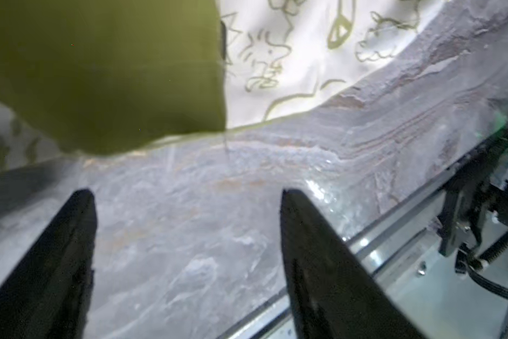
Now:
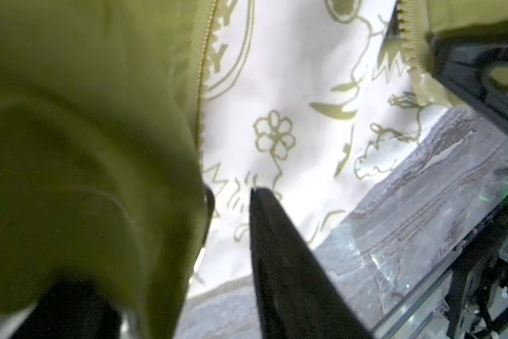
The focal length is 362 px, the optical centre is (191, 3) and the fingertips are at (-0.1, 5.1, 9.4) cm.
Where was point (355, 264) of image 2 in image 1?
[355, 152]
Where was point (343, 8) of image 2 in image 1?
out of view
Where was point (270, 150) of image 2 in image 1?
[282, 8]
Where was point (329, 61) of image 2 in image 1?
out of view
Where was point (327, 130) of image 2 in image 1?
out of view
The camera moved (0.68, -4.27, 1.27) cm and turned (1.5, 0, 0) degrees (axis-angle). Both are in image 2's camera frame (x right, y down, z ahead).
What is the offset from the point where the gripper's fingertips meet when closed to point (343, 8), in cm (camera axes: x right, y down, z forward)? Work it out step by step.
In image 1: out of view, so can't triangulate
Estimated depth ≈ 11.3 cm
Right of the camera = (x - centre x) × depth / focal length = (343 - 191) × 11.3 / 362 = 4.7 cm
Down from the camera = (y - centre y) × depth / focal length = (8 - 3) × 11.3 / 362 = 0.2 cm
From the fingertips = (right, down, depth) - fingertips = (4.7, 0.2, 11.3) - (-0.1, 5.1, 9.4) = (4.8, -4.9, 1.9) cm
Is that point where the fingertips would close? no
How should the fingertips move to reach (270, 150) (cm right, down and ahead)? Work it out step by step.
In image 1: (282, 8)
Lens distortion: small
Corrected for the turn = (282, 8) rotated by (-1.5, 0, 0) degrees = (282, 17)
Shift in y = 17 - 150 = -133 px
Pixels from centre = 17 - 3 = 14 px
Depth = (focal length × move down - pixels from centre × move ahead) / shift = (362 × (-4.27) - 14 × 1.27) / (-133) = (-1545.74 - 17.78) / (-133) = -1563.52 / (-133) = 11.8 cm
Right of the camera ≈ 2.6 cm
Down from the camera ≈ 4.5 cm
From the fingertips = (right, down, depth) - fingertips = (2.6, 4.5, 11.8) - (-0.1, 5.1, 9.4) = (2.7, -0.6, 2.4) cm
Is that point where the fingertips would close? no
